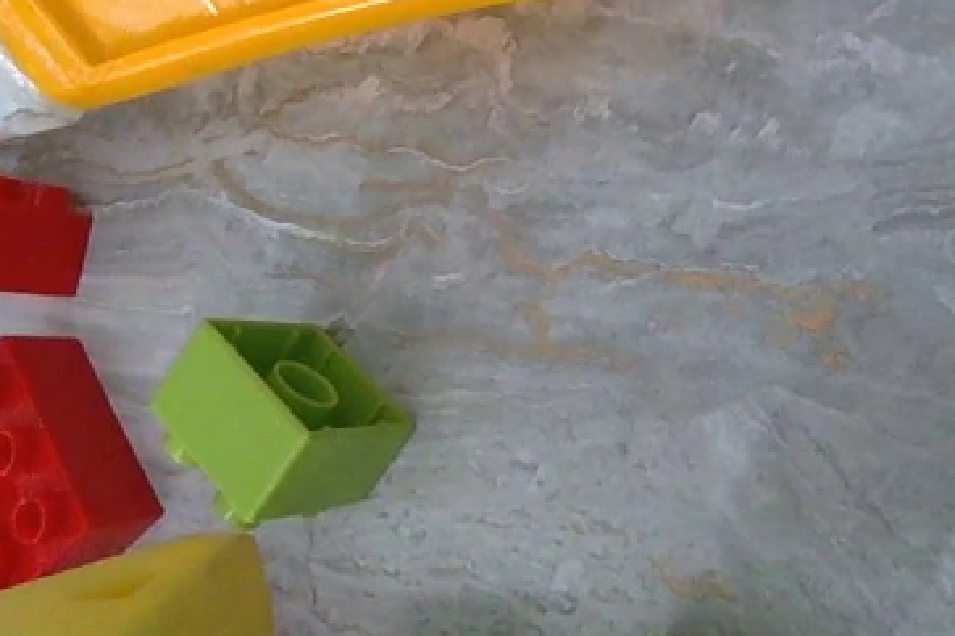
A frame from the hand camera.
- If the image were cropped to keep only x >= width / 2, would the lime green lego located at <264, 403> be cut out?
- yes
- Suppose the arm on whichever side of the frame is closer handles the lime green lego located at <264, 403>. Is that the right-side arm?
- no
